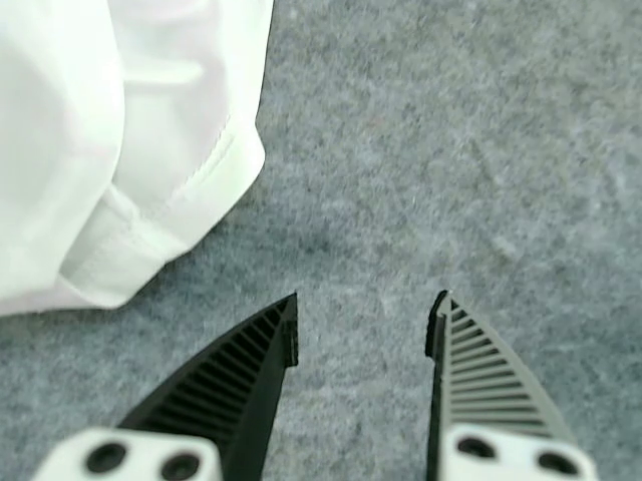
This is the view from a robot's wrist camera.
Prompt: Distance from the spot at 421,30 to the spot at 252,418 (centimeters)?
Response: approx. 13.5 cm

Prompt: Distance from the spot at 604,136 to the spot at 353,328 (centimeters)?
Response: approx. 11.7 cm

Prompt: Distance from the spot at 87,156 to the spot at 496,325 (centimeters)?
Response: approx. 14.5 cm

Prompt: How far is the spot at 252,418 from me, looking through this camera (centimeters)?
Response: approx. 9.2 cm

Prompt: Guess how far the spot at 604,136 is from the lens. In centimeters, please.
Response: approx. 16.8 cm

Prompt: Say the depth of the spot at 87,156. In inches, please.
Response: approx. 5.4 in

